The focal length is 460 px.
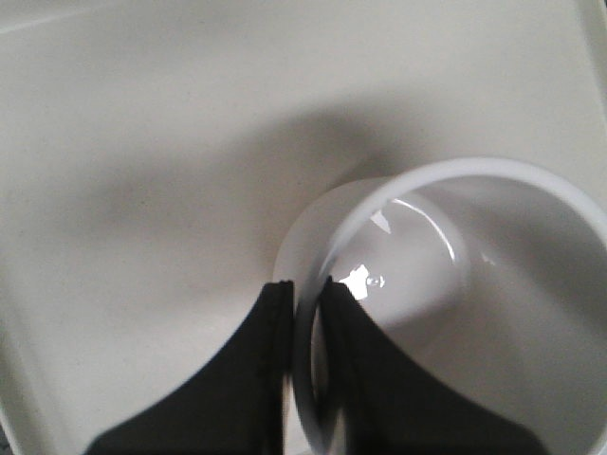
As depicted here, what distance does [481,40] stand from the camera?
0.214 meters

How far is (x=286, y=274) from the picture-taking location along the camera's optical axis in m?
0.185

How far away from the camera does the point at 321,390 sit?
10.6 cm

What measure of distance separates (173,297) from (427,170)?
119 millimetres

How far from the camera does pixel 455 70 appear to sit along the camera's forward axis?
0.694 ft

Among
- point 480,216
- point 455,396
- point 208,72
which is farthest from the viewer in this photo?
point 208,72

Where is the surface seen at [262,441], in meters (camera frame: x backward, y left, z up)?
(-0.062, 0.006, -0.031)

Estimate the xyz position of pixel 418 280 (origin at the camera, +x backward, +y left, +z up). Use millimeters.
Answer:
(-195, -48, -31)

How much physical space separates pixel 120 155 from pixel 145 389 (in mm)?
92

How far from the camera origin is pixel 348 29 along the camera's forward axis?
20.0 centimetres

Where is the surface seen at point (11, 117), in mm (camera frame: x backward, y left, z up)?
(-173, 108, 33)

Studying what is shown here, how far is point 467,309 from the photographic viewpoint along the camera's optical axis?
188 millimetres

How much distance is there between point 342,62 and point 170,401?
16.4cm

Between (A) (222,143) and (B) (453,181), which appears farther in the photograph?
(A) (222,143)

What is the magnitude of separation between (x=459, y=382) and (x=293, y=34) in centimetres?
15.2

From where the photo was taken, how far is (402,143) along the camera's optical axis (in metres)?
0.207

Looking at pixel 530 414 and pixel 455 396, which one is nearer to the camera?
pixel 455 396

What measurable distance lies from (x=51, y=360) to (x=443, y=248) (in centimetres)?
15.9

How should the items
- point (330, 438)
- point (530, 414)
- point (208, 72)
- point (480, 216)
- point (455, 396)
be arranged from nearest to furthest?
1. point (455, 396)
2. point (330, 438)
3. point (530, 414)
4. point (480, 216)
5. point (208, 72)

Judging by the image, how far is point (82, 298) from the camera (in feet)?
0.588

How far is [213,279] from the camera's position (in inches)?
7.48

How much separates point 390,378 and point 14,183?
16.0cm

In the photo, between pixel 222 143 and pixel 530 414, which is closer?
pixel 530 414
